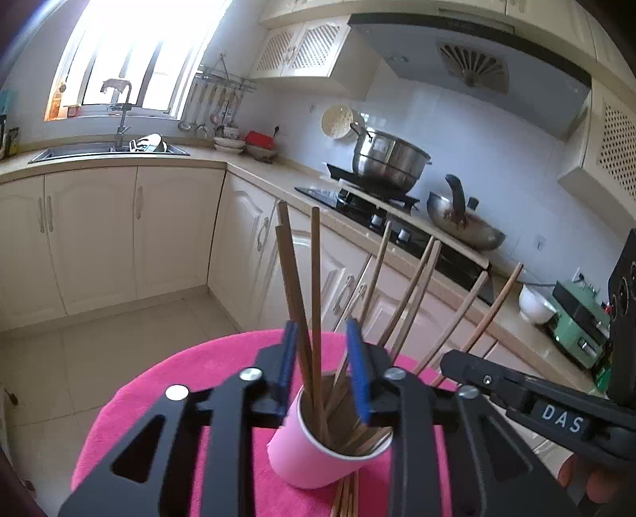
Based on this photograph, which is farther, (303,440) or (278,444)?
(278,444)

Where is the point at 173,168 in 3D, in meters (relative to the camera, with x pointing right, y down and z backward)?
(-0.593, -0.394, -0.809)

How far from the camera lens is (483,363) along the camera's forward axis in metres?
0.105

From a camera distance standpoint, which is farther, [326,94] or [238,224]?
[326,94]

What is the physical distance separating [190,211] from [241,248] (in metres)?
0.307

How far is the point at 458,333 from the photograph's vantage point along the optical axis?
1.674 ft

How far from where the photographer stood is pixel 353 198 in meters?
0.880

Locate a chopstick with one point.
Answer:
[314, 302]

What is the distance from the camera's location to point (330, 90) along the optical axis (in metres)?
1.118

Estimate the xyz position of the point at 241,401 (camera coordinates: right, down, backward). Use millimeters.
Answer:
(-23, 41, -63)

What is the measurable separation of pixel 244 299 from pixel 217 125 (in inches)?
44.75

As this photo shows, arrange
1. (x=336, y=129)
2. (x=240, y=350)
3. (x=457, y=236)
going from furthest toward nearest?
(x=336, y=129) > (x=457, y=236) > (x=240, y=350)

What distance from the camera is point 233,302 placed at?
1144 millimetres

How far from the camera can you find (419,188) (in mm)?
1043

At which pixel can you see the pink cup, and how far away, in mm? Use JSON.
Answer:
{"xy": [314, 457], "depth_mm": 123}

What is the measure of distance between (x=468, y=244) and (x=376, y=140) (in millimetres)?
457

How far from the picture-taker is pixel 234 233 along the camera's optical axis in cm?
103.5

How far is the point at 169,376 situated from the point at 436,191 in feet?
3.760

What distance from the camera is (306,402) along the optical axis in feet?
0.495
